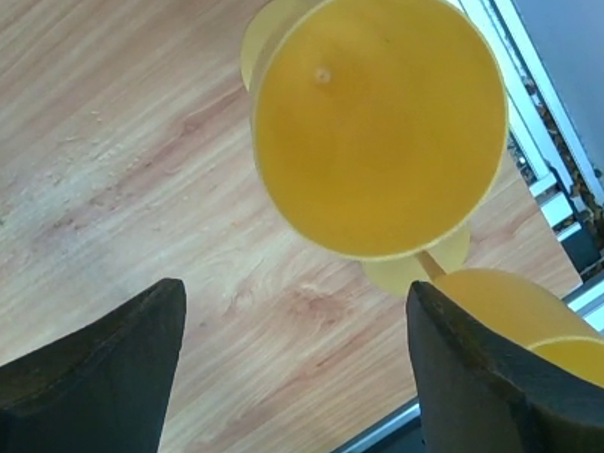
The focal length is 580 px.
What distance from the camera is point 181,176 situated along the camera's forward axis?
34.3 centimetres

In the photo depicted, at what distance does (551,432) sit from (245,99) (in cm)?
29.2

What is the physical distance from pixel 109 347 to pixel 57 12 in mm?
257

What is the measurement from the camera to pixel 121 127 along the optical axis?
12.87 inches

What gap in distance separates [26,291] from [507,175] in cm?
31.1

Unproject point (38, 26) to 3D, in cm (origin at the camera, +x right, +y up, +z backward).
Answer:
(-13.6, 10.4, -30.1)

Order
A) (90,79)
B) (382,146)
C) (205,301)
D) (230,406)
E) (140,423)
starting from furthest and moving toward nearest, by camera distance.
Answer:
(230,406), (205,301), (90,79), (382,146), (140,423)

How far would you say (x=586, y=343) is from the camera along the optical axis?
0.233 metres

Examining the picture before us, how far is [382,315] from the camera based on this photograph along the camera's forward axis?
1.314 ft

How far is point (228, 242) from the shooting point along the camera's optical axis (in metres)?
0.363

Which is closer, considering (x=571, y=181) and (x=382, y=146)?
(x=382, y=146)

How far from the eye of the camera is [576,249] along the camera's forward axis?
0.421 metres

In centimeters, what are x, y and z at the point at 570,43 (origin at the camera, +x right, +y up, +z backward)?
(15.8, 10.7, -33.3)

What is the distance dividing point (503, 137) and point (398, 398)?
0.298 metres

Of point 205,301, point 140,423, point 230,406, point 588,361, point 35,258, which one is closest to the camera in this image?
point 140,423

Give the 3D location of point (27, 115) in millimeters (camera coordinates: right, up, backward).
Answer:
(-149, 60, -318)

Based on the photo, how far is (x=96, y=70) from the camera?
31.3cm

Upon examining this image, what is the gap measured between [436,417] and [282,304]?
0.895ft

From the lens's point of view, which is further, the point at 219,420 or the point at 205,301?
the point at 219,420

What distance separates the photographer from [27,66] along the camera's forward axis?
308 millimetres

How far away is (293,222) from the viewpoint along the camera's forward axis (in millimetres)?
183

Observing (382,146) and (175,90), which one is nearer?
(382,146)

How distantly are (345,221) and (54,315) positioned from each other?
9.58 inches
